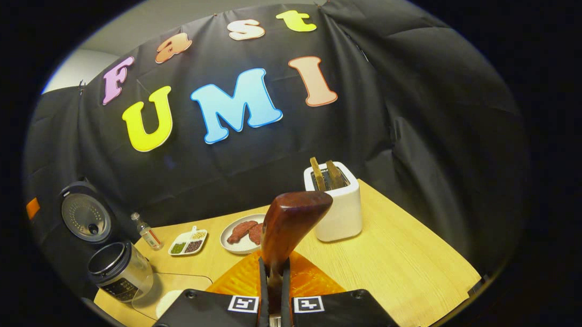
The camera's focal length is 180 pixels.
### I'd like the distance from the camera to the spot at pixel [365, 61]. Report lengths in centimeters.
66

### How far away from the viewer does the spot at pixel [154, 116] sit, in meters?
0.60

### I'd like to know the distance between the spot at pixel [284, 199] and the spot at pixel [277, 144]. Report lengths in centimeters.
66

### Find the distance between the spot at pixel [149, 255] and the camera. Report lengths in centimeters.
42

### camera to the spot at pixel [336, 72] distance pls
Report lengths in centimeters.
71

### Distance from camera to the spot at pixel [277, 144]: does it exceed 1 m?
Nope.

